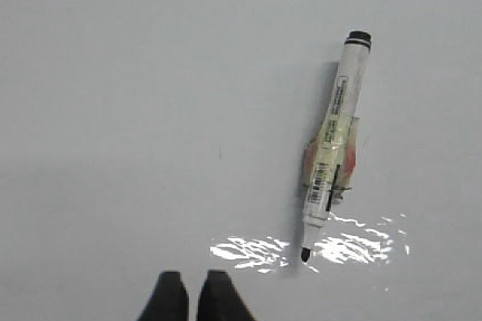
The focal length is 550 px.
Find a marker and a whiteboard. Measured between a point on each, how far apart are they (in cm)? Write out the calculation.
Marker: at (330, 157), depth ≈ 31.3 cm
Whiteboard: at (72, 120), depth ≈ 33.6 cm
Gap across the image ≈ 15.3 cm
Depth gap = 33.6 - 31.3 = 2.3 cm
Distance = sqrt(gap across the image^2 + depth gap^2) = sqrt(15.3^2 + 2.3^2) = 15.5 cm
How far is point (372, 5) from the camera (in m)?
0.349
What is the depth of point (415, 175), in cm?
34.0
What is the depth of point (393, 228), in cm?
33.7
